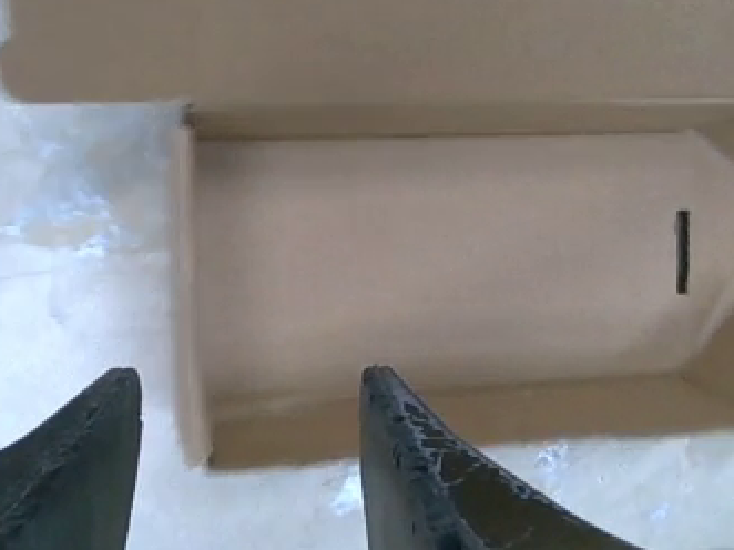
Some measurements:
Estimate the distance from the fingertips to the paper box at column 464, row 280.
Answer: approx. 6.4 in
